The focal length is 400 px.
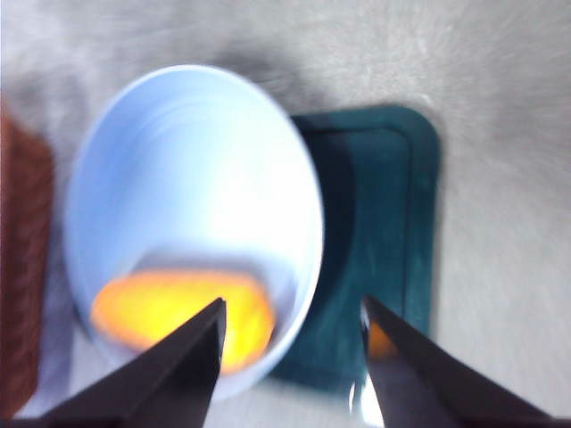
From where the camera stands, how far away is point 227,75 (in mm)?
226

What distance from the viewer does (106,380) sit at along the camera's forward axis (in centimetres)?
7.7

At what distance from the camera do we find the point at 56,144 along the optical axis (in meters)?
0.355

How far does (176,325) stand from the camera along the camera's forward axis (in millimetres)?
222

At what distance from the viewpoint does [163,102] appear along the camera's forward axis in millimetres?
267

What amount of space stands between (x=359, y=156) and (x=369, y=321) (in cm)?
13.1

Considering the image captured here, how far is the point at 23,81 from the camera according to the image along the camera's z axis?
0.384 m

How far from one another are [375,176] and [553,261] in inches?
3.60

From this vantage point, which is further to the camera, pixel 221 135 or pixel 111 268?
pixel 111 268

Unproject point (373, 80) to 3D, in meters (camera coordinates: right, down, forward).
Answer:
(0.045, -0.073, 0.223)

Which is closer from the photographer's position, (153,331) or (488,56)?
(488,56)

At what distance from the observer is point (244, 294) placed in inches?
8.37

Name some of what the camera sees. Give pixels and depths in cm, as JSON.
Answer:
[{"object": "pale blue plate", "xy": [188, 152], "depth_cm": 27.4}, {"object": "orange cob", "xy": [170, 312], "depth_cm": 22.4}]

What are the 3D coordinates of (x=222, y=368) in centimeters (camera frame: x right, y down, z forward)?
(-3.7, 8.4, 21.6)

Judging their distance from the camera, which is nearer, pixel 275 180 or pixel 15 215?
pixel 275 180

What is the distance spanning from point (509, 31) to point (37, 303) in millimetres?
388

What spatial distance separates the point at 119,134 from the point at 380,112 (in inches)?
7.21

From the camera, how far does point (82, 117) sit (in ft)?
1.118
